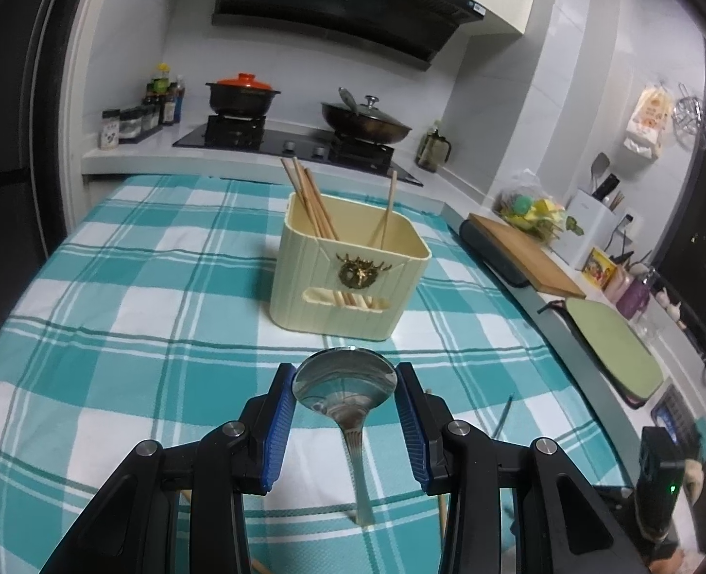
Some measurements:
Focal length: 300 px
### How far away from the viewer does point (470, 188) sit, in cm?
102.0 cm.

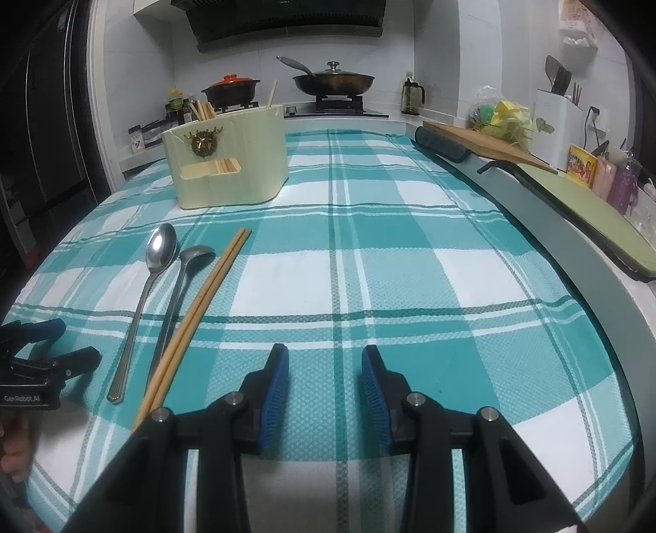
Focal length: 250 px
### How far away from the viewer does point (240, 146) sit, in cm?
25.8 cm.

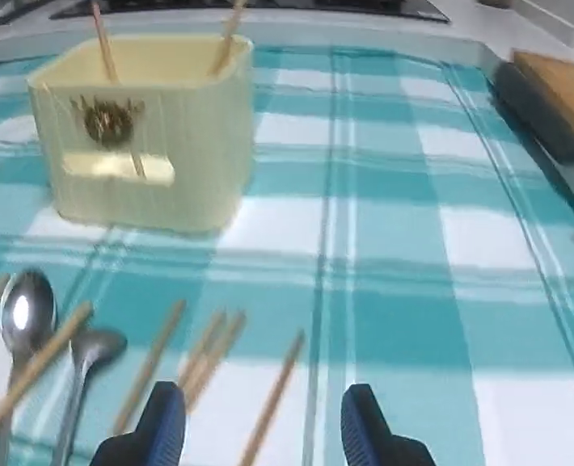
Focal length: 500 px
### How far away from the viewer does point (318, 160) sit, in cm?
47.7 cm.

